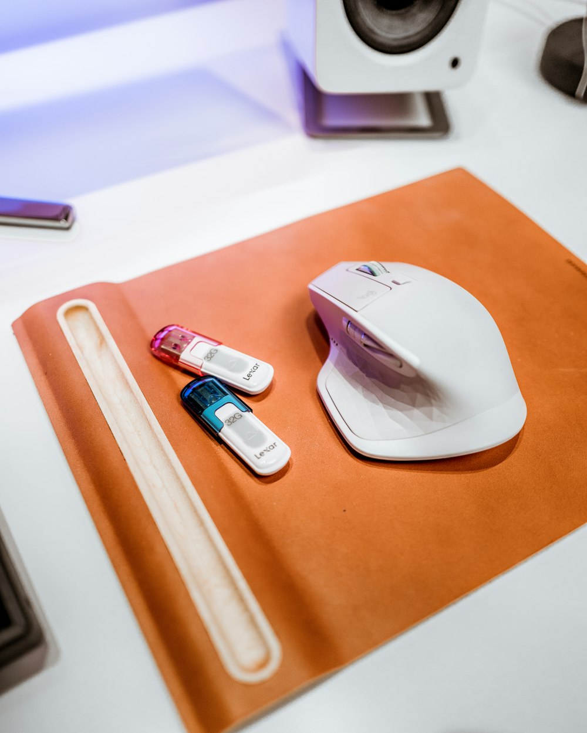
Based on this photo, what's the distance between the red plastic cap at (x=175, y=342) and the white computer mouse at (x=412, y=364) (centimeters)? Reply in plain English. Measured point to point, the red plastic cap at (x=175, y=342) and the white computer mouse at (x=412, y=364) are 11.7 cm apart.
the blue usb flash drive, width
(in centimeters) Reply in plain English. To fit around the blue usb flash drive, the fingers should spread 1.8 cm.
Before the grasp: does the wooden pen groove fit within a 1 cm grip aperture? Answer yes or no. no
